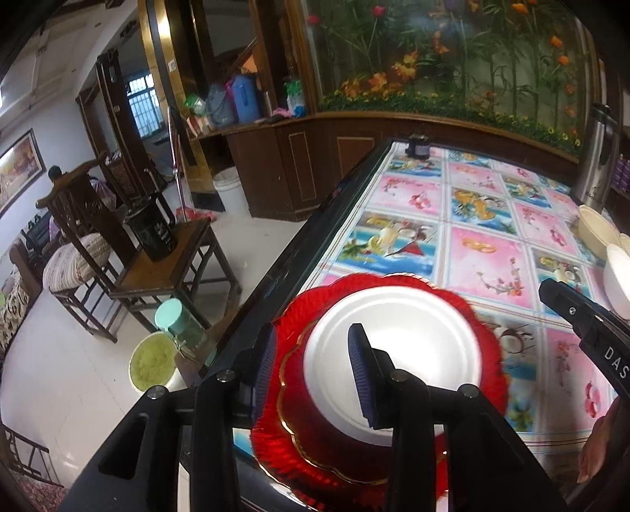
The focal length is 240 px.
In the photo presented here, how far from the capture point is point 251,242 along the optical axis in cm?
161.0

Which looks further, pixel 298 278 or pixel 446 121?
pixel 446 121

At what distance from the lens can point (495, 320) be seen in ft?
0.664

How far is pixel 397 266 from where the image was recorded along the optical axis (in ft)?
0.928

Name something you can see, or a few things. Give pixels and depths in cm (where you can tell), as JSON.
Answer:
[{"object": "side table", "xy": [165, 268], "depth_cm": 78.6}, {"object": "white foam plate", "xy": [394, 347], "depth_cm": 18.1}, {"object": "red scalloped glass plate", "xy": [488, 343]}, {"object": "floor basin", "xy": [154, 362], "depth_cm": 65.6}]

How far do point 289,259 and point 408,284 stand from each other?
0.167m

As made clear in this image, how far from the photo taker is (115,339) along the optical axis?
3.664ft

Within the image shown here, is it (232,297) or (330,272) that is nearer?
(330,272)

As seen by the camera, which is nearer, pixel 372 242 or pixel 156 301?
pixel 372 242

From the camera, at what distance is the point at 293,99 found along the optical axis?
1.176 meters

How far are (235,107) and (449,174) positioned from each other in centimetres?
145.3

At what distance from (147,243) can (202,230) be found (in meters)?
0.240

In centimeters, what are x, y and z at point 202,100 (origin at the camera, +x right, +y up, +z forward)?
(-80.3, 121.3, 132.7)

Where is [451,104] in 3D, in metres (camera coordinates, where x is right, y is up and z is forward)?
(0.740, 0.863, 0.917)

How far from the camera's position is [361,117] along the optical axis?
113.7cm

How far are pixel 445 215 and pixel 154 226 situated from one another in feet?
3.027

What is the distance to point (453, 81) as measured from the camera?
32.32 inches

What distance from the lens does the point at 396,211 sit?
366 mm
